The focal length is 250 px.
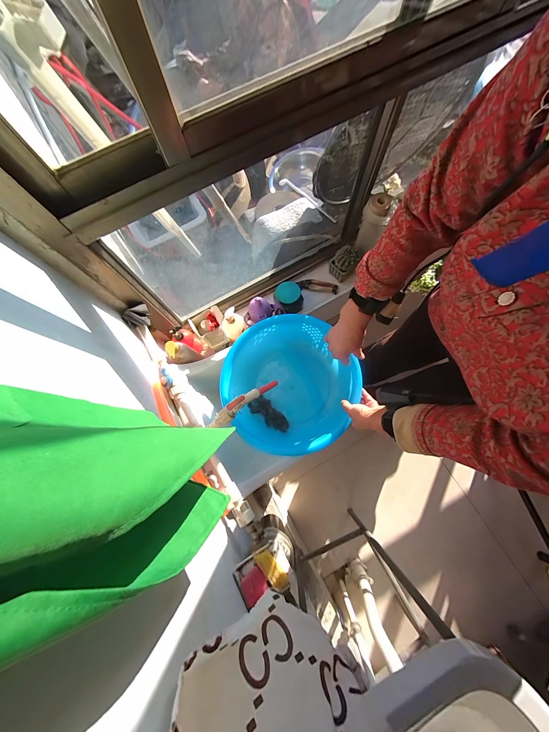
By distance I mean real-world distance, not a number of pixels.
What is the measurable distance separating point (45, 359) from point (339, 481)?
1188mm

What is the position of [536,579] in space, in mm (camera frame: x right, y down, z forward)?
(1173, 955, 1120)

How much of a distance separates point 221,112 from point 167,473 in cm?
57.0

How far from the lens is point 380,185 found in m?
1.067

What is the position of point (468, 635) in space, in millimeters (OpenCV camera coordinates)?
(799, 1113, 1032)

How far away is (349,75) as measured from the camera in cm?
47.1

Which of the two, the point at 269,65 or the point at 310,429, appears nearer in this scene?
the point at 310,429

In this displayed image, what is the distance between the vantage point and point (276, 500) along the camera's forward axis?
1.125m

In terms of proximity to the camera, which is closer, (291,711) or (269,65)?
(291,711)

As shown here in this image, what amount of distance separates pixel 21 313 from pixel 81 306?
0.613 feet

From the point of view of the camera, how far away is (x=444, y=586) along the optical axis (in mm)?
1125

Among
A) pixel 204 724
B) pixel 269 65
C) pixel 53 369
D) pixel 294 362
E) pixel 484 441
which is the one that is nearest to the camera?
pixel 204 724

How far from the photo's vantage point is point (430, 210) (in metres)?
0.309

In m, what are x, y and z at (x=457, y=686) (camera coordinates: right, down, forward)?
(0.278, 0.487, 0.380)

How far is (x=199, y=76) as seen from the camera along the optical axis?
46.82 inches

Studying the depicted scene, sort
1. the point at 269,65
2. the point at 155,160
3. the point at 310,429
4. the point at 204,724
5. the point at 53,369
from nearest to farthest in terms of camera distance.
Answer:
the point at 204,724, the point at 53,369, the point at 155,160, the point at 310,429, the point at 269,65

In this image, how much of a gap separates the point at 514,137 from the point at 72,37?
213.3 cm

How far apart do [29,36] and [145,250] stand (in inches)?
13.09

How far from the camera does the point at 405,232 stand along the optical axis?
1.196ft

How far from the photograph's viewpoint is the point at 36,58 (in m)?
0.421

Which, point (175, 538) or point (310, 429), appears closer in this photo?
point (175, 538)

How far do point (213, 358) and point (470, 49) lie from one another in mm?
951

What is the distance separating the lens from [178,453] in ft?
0.681
